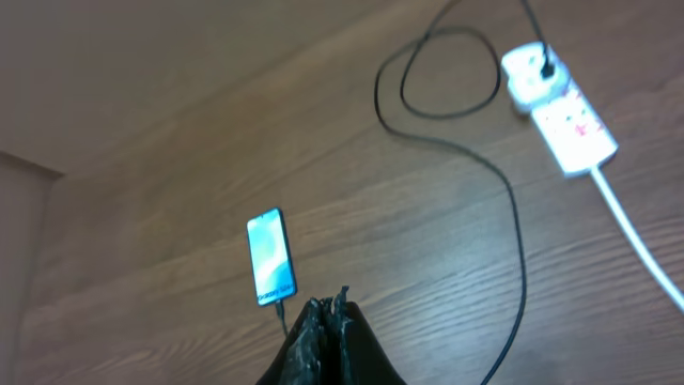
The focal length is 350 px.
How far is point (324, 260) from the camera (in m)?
0.562
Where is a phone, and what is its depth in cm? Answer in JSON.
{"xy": [269, 247], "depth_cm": 60.8}
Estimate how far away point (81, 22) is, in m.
0.636
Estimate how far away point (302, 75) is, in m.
0.728
